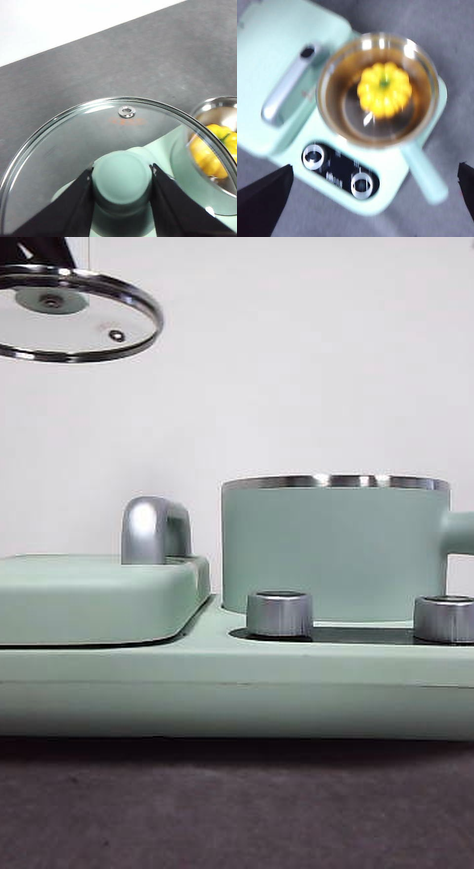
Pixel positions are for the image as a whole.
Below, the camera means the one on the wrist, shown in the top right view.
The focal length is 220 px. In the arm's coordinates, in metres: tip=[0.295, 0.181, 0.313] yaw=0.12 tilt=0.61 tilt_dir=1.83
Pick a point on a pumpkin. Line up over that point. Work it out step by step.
Pumpkin: pixel (384, 89)
Spot straight below the gripper: (388, 171)
Offset right in the image ≈ -0.003 m
Offset up in the image ≈ 0.112 m
Image right, in the arm's axes = (cos(yaw), sin(yaw)) = (cos(0.12), sin(0.12)) = (0.993, 0.120)
Image up, in the arm's axes = (-sin(yaw), cos(yaw)) = (-0.120, 0.993)
Move = offset right × image right + offset up × image up = -0.003 × (0.993, 0.120) + 0.112 × (-0.120, 0.993) = (-0.016, 0.111) m
Goal = tip + move = (0.295, 0.181) + (-0.016, 0.111) = (0.279, 0.292) m
Distance to move = √((-0.016)² + 0.111²) = 0.112 m
Lined up already (within 0.02 m)? 0.112 ≥ 0.02, so no
